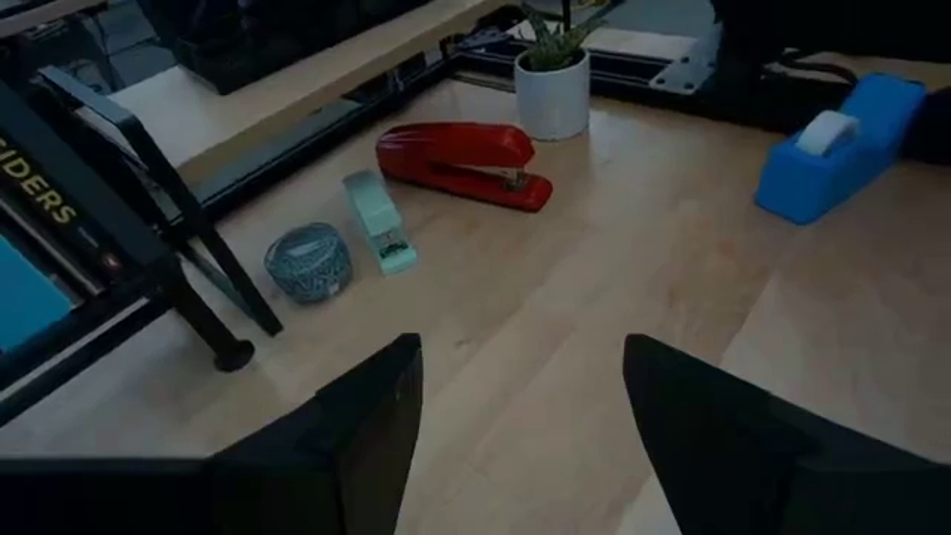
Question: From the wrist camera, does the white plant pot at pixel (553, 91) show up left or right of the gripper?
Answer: I'm going with right.

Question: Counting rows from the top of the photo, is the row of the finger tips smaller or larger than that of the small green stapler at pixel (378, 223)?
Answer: The row number is larger for the finger tips.

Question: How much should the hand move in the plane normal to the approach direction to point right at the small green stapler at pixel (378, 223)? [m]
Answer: Go 0.089 meters left and 0.037 meters down.

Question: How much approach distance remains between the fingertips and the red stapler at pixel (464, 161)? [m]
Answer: Estimated 0.341 meters.

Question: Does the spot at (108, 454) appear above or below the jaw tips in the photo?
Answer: In the photo, the spot at (108, 454) is below the jaw tips.

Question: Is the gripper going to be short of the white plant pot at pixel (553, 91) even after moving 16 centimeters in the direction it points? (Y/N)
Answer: Y

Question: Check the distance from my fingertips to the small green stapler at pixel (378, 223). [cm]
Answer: Approximately 28.4 centimeters.

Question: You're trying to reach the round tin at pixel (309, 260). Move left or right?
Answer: Confirmed: left.

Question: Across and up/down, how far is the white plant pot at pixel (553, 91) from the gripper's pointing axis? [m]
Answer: Move the gripper 0.060 meters right and 0.061 meters up.

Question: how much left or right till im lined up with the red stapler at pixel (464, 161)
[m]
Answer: It's 0.024 meters left.

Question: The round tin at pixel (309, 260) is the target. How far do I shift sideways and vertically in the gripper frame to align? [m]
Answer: To center the round tin at pixel (309, 260) on the tool axis, the gripper moves 0.139 meters left and 0.061 meters down.

